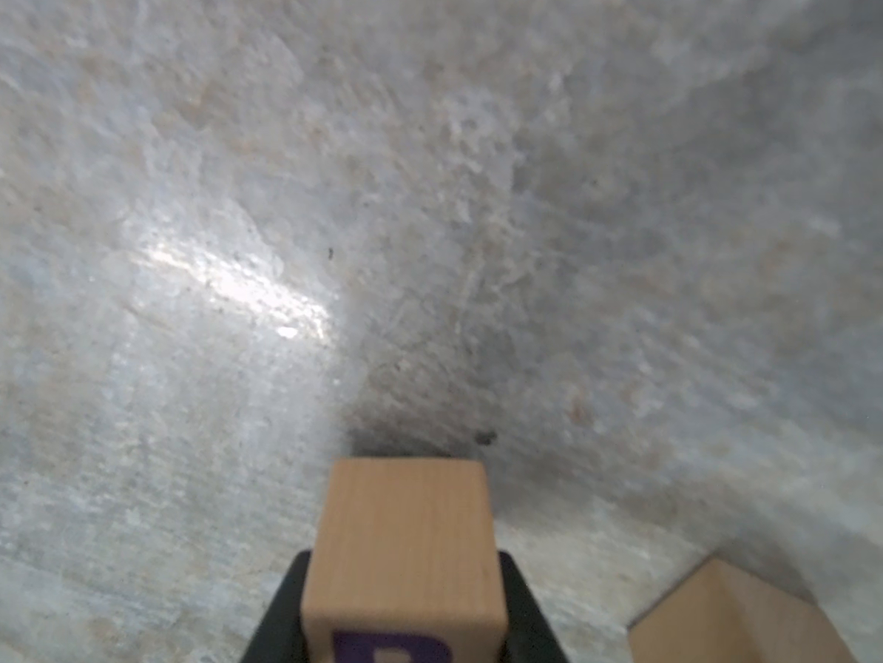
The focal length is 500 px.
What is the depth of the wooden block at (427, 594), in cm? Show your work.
True size ≈ 2.9 cm
Edges: (304, 588), (504, 599)
Size in the image = √((504 - 304)² + (599 - 588)²) = 200 px
Distance from the camera = focal length × true size / size in the image = 500 × 2.9 / 200 = 7.2 cm
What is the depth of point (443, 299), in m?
0.086
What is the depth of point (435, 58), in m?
0.071
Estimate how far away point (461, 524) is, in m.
0.083
